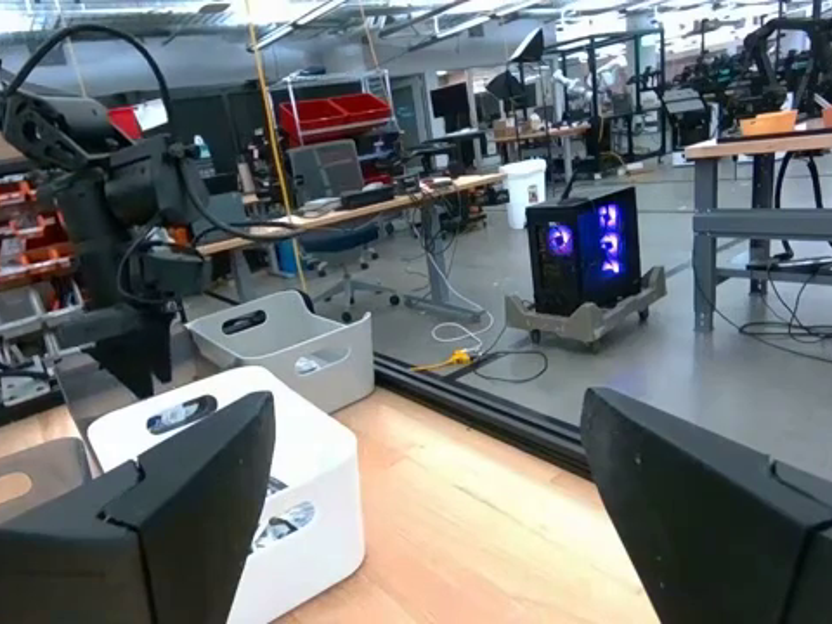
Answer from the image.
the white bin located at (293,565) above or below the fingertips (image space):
Below.
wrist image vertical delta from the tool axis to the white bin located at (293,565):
Down by 177 millimetres.
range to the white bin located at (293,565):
301 millimetres.
